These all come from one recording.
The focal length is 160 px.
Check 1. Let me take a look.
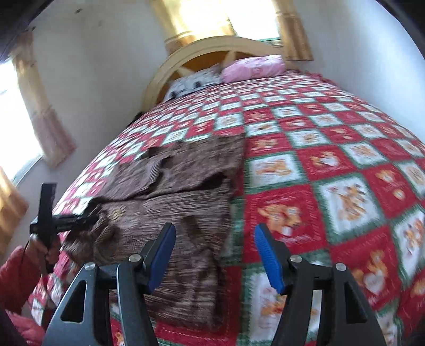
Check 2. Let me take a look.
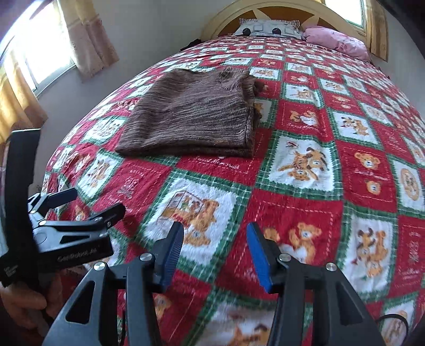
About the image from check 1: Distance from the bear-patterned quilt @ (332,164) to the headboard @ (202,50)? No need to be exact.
about 1766 mm
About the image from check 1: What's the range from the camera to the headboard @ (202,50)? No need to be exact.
about 1298 mm
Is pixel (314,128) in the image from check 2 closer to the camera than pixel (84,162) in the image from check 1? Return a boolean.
true
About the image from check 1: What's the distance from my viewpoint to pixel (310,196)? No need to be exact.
about 189 mm
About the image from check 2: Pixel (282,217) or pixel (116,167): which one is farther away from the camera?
pixel (116,167)
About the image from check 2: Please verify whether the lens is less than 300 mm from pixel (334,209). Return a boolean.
true
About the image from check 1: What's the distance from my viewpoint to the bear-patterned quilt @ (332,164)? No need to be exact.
about 215 mm
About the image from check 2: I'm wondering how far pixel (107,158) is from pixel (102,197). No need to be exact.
about 81 mm
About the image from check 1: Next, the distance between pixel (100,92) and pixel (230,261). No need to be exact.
about 2473 mm
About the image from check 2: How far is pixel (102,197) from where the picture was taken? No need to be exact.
about 187 mm
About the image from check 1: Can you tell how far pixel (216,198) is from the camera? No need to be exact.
about 227 mm
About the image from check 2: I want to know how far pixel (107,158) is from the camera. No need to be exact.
about 231 mm
